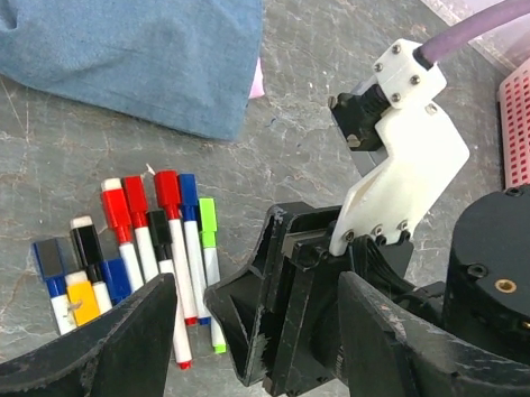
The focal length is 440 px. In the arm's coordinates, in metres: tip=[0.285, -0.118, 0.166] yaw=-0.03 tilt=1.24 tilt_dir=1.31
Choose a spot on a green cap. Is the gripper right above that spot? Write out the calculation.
Green cap: pixel (207, 205)
Spot straight below the gripper: (120, 318)
Error right in the picture: about 0.050 m
Error up in the picture: about 0.080 m
Picture right, in the arm's axes = (cos(yaw), sin(yaw)) = (cos(-0.03), sin(-0.03)) = (1.000, -0.030)
Picture up, in the arm's axes = (-sin(yaw), cos(yaw)) = (0.030, 1.000)
Move = error right * picture right + error up * picture up = 0.050 * (1.000, -0.030) + 0.080 * (0.030, 1.000) = (0.052, 0.079) m
Goal = tip + move = (0.285, -0.118) + (0.052, 0.079) = (0.337, -0.039) m
Length of the move = sqrt(0.052^2 + 0.079^2) = 0.095 m
Lined up (within 0.02 m)? 0.095 >= 0.02, so no
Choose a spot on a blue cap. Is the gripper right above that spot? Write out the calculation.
Blue cap: pixel (186, 179)
Spot straight below the gripper: (120, 318)
Error right in the picture: about 0.033 m
Error up in the picture: about 0.095 m
Picture right, in the arm's axes = (cos(yaw), sin(yaw)) = (cos(-0.03), sin(-0.03)) = (1.000, -0.030)
Picture up, in the arm's axes = (-sin(yaw), cos(yaw)) = (0.030, 1.000)
Move = error right * picture right + error up * picture up = 0.033 * (1.000, -0.030) + 0.095 * (0.030, 1.000) = (0.036, 0.094) m
Goal = tip + move = (0.285, -0.118) + (0.036, 0.094) = (0.321, -0.024) m
Length of the move = sqrt(0.036^2 + 0.094^2) = 0.101 m
Lined up (within 0.02 m)? 0.101 >= 0.02, so no
